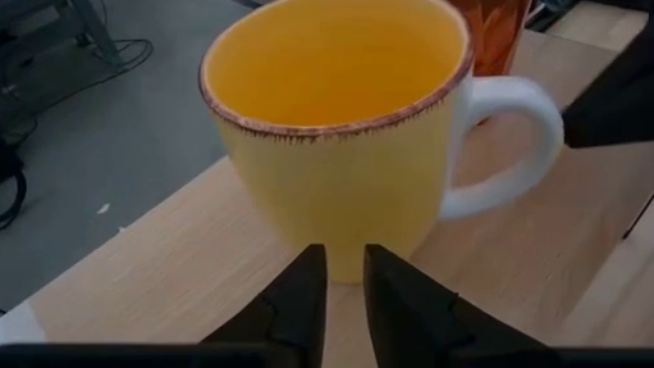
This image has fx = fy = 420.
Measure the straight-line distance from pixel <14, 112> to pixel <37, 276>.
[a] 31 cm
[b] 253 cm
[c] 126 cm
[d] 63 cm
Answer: c
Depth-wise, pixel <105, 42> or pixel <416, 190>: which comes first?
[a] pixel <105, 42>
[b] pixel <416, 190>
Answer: b
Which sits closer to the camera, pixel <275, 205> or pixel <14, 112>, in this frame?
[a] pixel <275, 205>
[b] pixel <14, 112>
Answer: a
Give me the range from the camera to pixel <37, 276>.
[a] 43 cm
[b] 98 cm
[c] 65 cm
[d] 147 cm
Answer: d
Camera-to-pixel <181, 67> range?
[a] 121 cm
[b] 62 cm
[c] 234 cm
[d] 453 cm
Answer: c
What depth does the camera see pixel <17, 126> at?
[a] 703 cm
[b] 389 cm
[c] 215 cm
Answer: c
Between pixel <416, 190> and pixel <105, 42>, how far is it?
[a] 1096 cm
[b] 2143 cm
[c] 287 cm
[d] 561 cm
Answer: c
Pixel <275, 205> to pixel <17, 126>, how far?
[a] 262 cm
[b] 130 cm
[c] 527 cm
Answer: a
